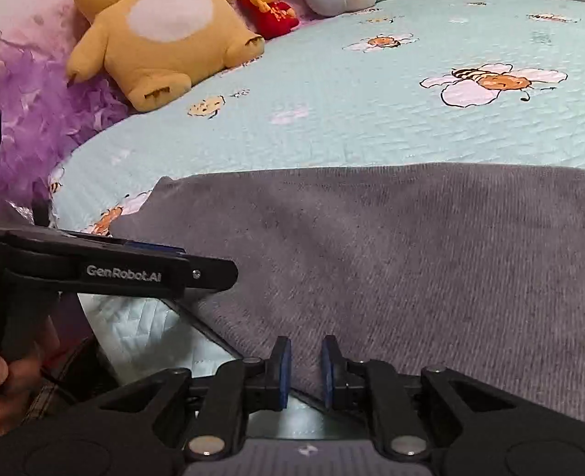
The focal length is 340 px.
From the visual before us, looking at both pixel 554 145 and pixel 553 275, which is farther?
pixel 554 145

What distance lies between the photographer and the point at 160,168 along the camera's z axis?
42.1cm

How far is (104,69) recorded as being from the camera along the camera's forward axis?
726mm

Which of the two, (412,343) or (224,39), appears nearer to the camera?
(412,343)

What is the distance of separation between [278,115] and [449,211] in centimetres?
30.2

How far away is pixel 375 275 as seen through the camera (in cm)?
16.6

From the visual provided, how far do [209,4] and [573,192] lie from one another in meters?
0.927

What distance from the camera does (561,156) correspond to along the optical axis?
199 millimetres

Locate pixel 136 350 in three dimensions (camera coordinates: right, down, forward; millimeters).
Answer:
(-102, 71, 198)

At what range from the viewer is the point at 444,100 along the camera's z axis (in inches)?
12.43

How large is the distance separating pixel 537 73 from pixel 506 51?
0.370 ft

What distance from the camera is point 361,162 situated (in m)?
0.274

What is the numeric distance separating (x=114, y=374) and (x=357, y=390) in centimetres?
18.0

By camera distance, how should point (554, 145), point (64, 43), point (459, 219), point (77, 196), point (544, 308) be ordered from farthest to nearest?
point (64, 43)
point (77, 196)
point (554, 145)
point (459, 219)
point (544, 308)

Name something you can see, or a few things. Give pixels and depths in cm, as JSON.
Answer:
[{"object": "grey garment", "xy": [446, 285], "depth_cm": 14.5}, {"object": "small red plush", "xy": [270, 7], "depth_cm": 97.3}, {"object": "yellow plush", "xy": [161, 27], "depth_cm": 68.4}]

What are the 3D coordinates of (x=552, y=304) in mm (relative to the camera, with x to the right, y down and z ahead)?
(112, 27, 115)

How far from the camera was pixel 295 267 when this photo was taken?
19.1cm

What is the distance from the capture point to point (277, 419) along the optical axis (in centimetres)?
13.4
